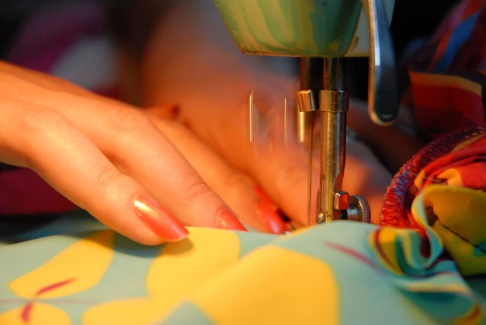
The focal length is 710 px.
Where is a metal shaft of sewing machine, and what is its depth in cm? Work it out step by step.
Position in the image: (328, 143)
Edges: (323, 59), (337, 219)
Apparent size = sqrt((337 - 323)^2 + (219 - 59)^2) = 161 px
Actual size: about 4.5 cm
Depth = focal length * actual size / apparent size = 710 * 4.5 / 161 = 19.8 cm
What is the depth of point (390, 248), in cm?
16.4
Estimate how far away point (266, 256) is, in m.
0.157
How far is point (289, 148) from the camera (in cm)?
24.6
